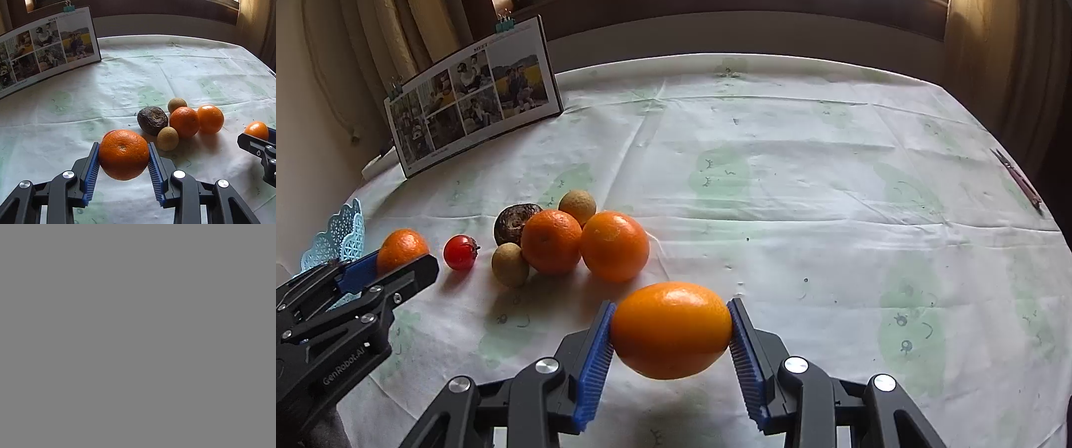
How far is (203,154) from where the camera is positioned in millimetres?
169

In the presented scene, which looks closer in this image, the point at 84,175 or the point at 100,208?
the point at 84,175

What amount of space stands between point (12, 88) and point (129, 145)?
0.330 meters

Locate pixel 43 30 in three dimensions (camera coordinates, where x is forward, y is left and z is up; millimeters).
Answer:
(244, 203, 182)

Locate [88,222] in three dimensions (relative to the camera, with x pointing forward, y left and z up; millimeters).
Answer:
(110, 45, -109)

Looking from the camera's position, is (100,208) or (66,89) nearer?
(100,208)

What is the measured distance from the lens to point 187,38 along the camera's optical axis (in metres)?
0.429

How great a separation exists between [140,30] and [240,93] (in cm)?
56.0

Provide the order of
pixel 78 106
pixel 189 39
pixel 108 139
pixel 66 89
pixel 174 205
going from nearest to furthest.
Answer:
pixel 174 205
pixel 108 139
pixel 78 106
pixel 66 89
pixel 189 39

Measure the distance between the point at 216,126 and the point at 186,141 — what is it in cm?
4.6

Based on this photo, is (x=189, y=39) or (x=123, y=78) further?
(x=189, y=39)

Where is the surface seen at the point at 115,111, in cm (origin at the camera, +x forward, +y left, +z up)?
(21.9, 3.3, 0.1)

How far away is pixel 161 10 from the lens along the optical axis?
606 mm

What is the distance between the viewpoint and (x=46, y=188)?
0.208ft

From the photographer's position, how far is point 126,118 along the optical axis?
211 millimetres

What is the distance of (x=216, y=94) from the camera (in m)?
0.254

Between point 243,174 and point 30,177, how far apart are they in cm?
26.7

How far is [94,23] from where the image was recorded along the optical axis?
1.931ft

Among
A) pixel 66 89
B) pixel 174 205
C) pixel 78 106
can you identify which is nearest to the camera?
pixel 174 205

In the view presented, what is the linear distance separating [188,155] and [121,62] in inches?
9.75

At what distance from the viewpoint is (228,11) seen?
24.40 inches

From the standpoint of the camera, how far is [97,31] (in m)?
0.613

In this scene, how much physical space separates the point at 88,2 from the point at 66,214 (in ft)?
2.454
